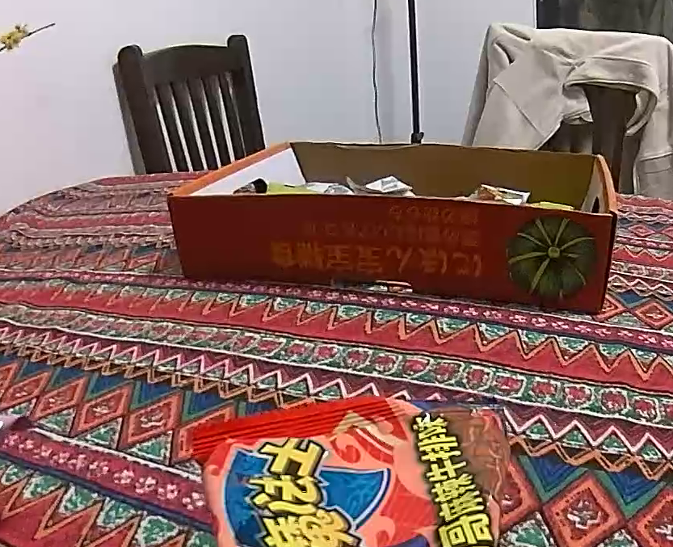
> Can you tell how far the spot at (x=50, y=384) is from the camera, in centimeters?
It's 33.6 centimeters away.
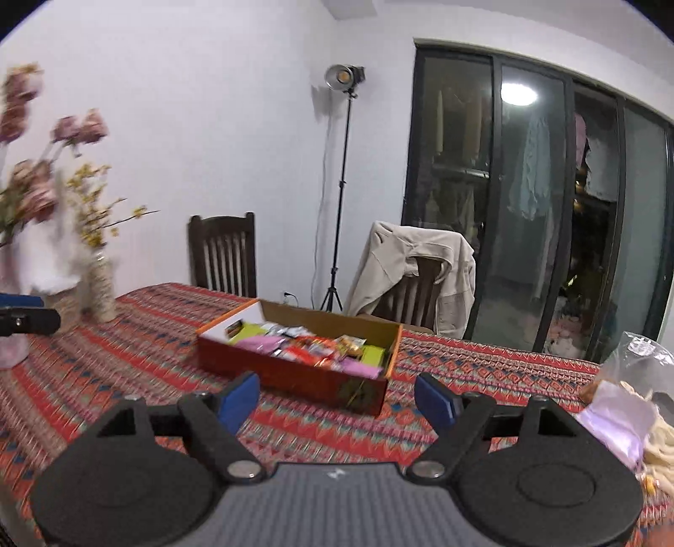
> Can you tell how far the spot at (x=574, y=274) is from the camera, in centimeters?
It's 265.8 centimeters away.
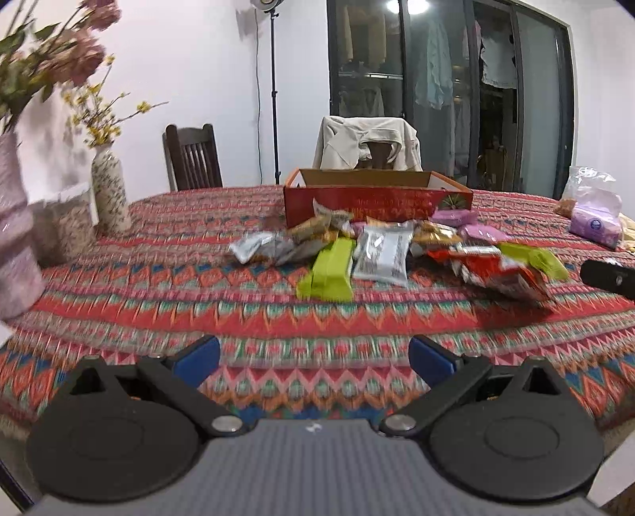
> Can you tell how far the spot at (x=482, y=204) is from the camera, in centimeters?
It's 64.5 centimeters away.
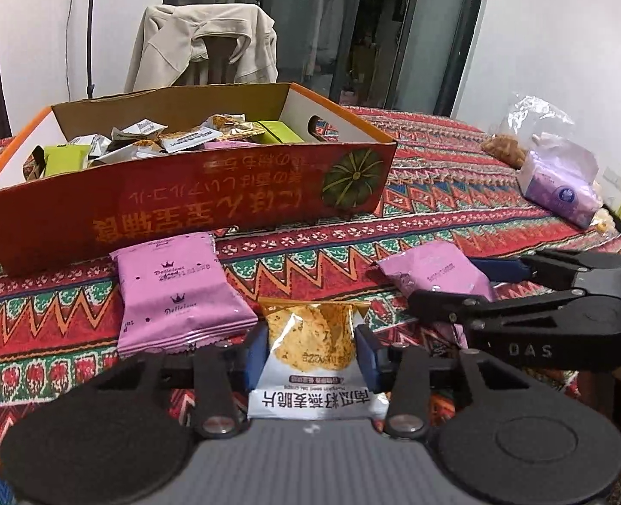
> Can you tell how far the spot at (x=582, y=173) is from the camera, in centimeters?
It's 36.7 centimeters away.
